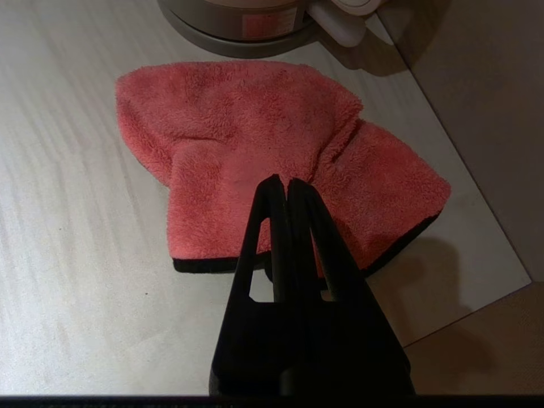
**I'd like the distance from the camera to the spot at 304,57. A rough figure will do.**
27 cm.

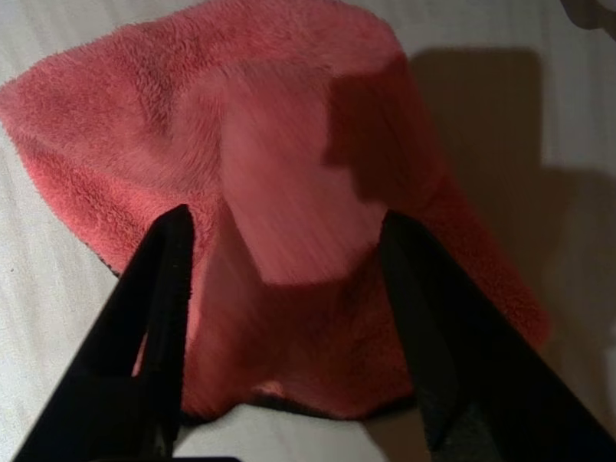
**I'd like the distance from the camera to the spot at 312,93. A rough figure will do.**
14 cm.

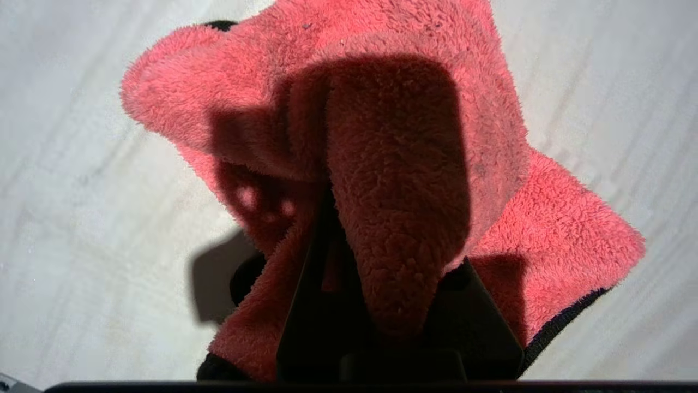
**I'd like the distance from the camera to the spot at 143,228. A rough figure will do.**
14 cm.

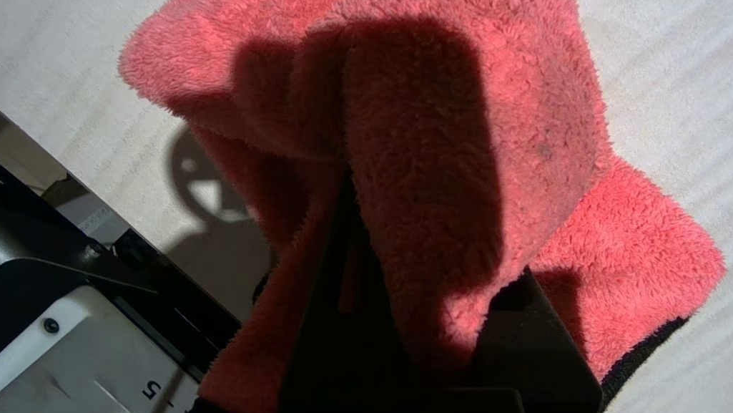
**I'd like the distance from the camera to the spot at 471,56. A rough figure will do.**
8 cm.

